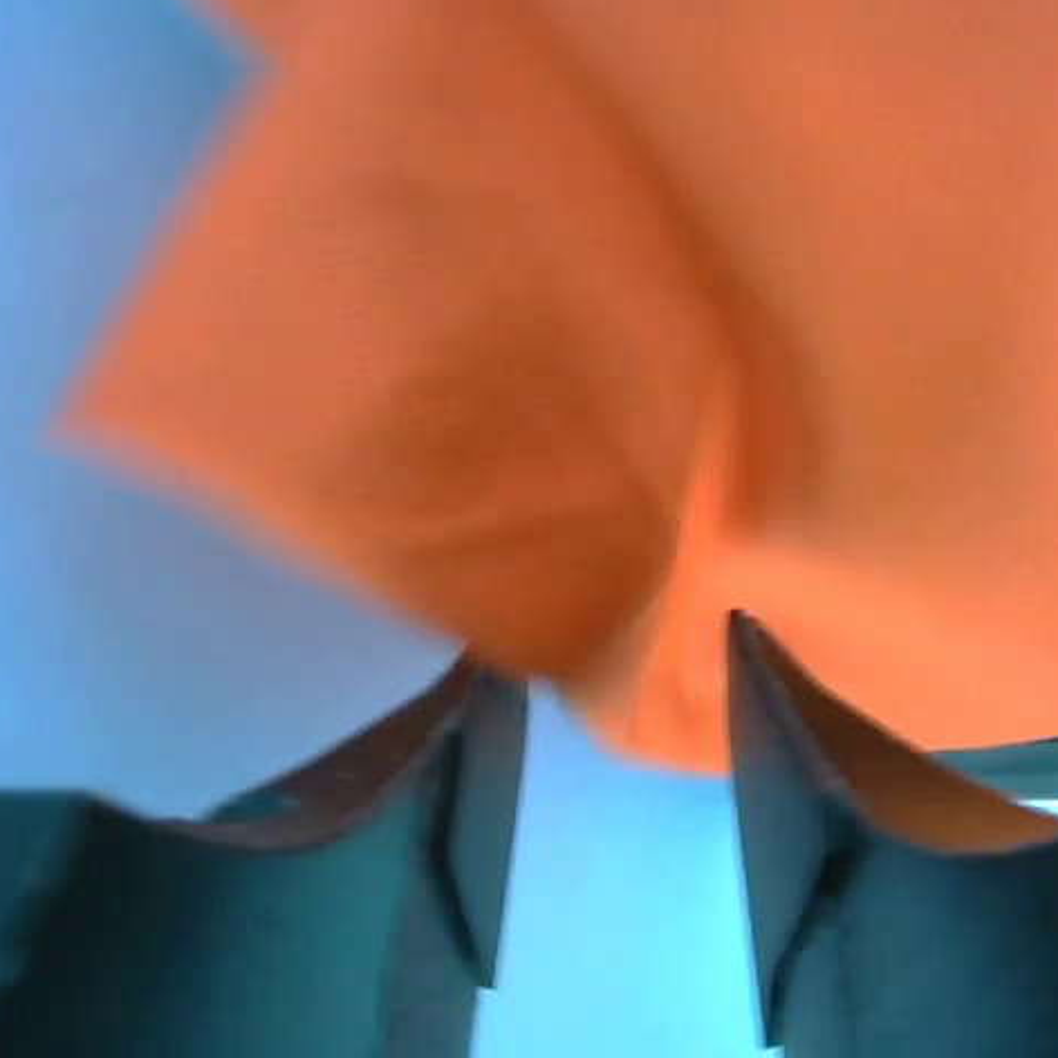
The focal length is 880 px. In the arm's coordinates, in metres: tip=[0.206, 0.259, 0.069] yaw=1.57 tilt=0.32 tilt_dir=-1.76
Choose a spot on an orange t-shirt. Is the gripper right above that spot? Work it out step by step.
Orange t-shirt: pixel (913, 321)
Spot straight below the gripper: (662, 544)
Offset right in the image ≈ 0.035 m
Offset up in the image ≈ 0.039 m
Image right, in the arm's axes = (cos(yaw), sin(yaw)) = (cos(1.57), sin(1.57)) = (0.001, 1.000)
Image up, in the arm's axes = (-sin(yaw), cos(yaw)) = (-1.000, 0.001)
Move = offset right × image right + offset up × image up = 0.035 × (0.001, 1.000) + 0.039 × (-1.000, 0.001) = (-0.039, 0.035) m
Goal = tip + move = (0.206, 0.259) + (-0.039, 0.035) = (0.167, 0.294) m
Distance to move = √((-0.039)² + 0.035²) = 0.052 m
Lined up (within 0.02 m)? 0.052 ≥ 0.02, so no
